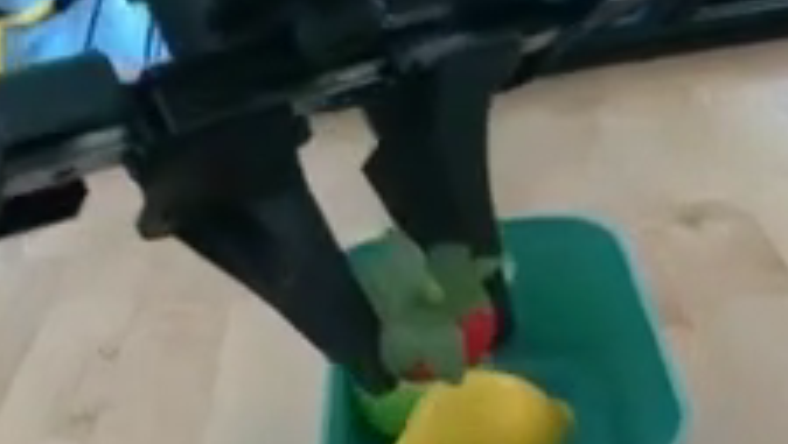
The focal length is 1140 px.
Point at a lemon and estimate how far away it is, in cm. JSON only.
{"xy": [485, 431], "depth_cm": 34.0}
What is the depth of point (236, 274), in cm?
29.2
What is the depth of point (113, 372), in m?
0.487
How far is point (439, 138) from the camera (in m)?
0.292
